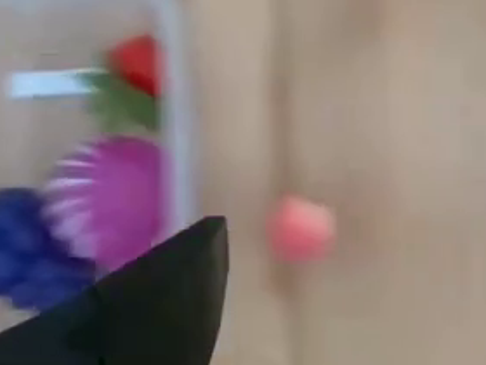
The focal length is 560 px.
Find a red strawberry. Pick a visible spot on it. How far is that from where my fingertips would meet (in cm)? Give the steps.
Where the fingertips would meet: pixel (375, 238), depth ≈ 10.9 cm
Red strawberry: pixel (134, 58), depth ≈ 27.3 cm
Forward = object depth - fingertip depth = 27.3 - 10.9 = 16.4 cm
Right of the fingertips ≈ -10.1 cm
Down from the fingertips ≈ -5.9 cm
Total distance = sqrt(forward^2 + right^2 + down^2) = sqrt(16.4^2 + (-10.1)^2 + (-5.9)^2) = 20.1 cm
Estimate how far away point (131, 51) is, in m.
0.274
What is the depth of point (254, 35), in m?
0.272
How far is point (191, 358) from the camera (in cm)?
8.5
